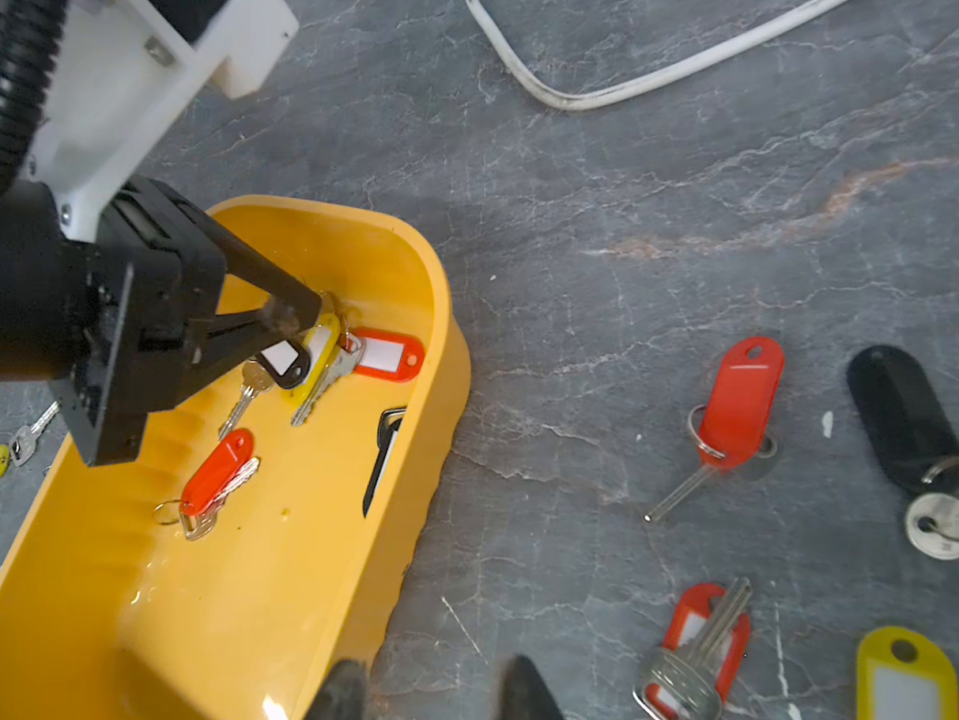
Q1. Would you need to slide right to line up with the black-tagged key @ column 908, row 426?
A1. yes

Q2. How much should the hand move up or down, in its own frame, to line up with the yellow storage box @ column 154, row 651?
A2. 14.5 cm down

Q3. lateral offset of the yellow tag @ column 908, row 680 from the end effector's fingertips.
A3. 13.8 cm right

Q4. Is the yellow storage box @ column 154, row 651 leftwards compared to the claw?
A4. yes

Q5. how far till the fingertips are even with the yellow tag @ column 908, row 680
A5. approximately 3.9 cm

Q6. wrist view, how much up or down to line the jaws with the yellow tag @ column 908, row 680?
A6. 5.7 cm down

